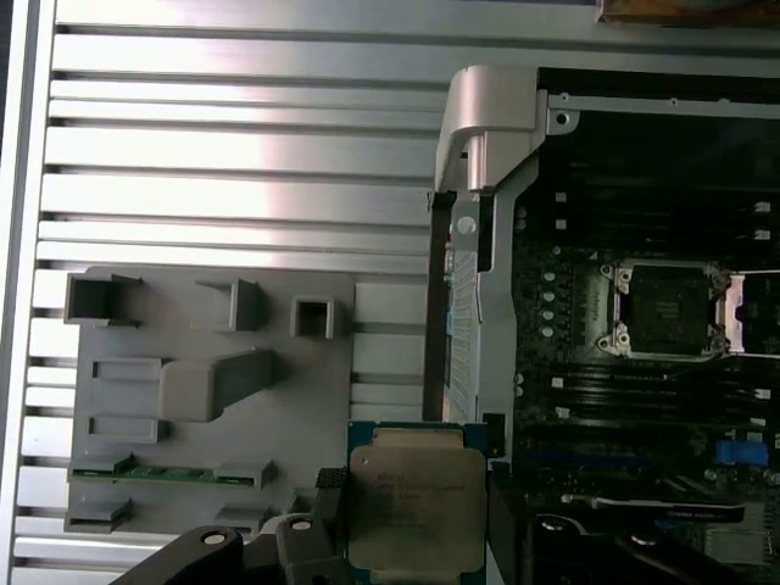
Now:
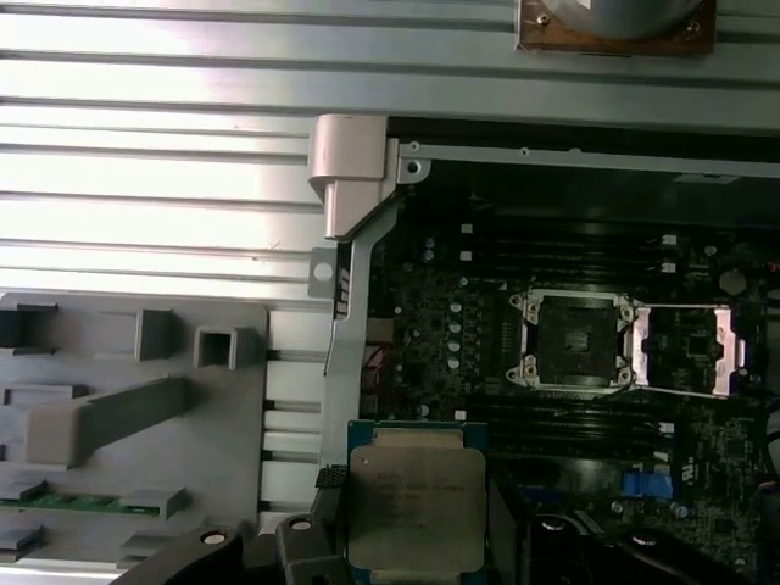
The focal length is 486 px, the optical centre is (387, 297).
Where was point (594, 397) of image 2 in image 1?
[686, 366]
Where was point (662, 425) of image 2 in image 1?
[758, 392]
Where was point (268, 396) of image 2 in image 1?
[355, 369]
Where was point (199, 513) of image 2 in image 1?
[287, 486]
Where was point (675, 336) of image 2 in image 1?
[766, 304]
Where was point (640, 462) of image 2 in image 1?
[733, 430]
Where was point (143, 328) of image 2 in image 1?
[238, 297]
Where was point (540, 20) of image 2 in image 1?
out of view
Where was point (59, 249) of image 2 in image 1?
[140, 223]
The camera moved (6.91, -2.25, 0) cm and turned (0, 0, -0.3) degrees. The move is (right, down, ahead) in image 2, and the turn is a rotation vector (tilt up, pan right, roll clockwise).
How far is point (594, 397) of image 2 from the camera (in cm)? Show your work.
In image 1: (686, 366)
Lens distortion: small
With the camera's turn undone = (686, 366) rotated by (0, 0, 0.3) degrees = (686, 368)
Parallax in x = 686 − 594 = 92 px
Pixels from centre = 686 − 387 = 299 px
Depth = (focal length × move right − pixels from centre × move ahead) / parallax = (486 × 6.91 − 299 × 0) / 92 = (3358.26 − 0) / 92 = 3358.26 / 92 = 36.5 cm
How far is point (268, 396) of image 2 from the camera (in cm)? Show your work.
In image 1: (355, 369)
Lens distortion: small
With the camera's turn undone = (355, 369) rotated by (0, 0, 0.3) degrees = (355, 369)
Parallax in x = 355 − 268 = 87 px
Pixels from centre = 355 − 387 = -32 px
Depth = (focal length × move right − pixels from centre × move ahead) / parallax = (486 × 6.91 − (-32) × 0) / 87 = (3358.26 − 0) / 87 = 3358.26 / 87 = 38.6 cm
